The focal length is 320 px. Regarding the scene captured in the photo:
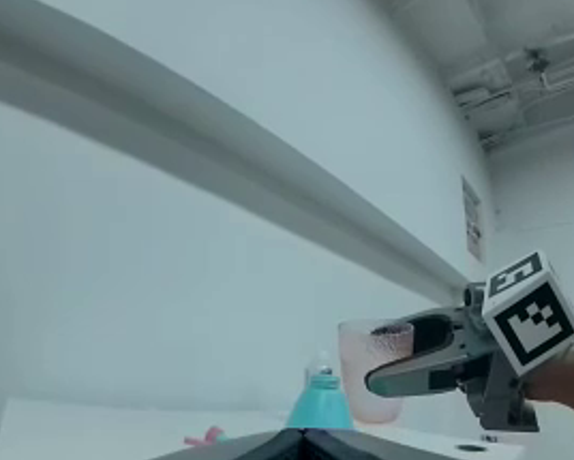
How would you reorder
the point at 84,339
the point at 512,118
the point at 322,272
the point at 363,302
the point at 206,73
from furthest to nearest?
the point at 512,118, the point at 363,302, the point at 322,272, the point at 206,73, the point at 84,339

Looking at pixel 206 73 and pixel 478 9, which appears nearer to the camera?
pixel 206 73

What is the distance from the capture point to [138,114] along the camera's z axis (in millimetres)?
786

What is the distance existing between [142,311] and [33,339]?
0.787 ft

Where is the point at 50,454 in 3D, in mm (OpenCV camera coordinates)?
(-271, 242, 263)

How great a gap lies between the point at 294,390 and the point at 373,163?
883mm

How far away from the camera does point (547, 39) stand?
71.61 inches

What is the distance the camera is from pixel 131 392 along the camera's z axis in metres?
0.619

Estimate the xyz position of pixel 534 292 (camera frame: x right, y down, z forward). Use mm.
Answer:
(188, 42, 206)

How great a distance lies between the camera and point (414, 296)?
1593 mm

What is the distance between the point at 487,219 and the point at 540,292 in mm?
2811

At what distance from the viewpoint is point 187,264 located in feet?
2.601

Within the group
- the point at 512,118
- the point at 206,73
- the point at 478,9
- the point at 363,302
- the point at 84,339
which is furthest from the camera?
the point at 512,118

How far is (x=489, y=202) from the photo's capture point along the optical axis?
272.0cm

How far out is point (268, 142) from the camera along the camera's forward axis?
2.977 feet

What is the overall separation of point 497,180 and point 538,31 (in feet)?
4.741

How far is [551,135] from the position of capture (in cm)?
261.1

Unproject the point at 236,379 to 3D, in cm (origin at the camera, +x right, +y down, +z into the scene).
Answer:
(-13.7, 39.8, 79.8)

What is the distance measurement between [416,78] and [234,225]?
1.703 meters

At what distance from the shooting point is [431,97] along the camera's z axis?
2054 millimetres

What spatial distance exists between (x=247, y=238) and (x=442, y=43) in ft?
7.628

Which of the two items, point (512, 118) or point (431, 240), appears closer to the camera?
point (431, 240)

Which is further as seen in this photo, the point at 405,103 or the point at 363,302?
the point at 405,103
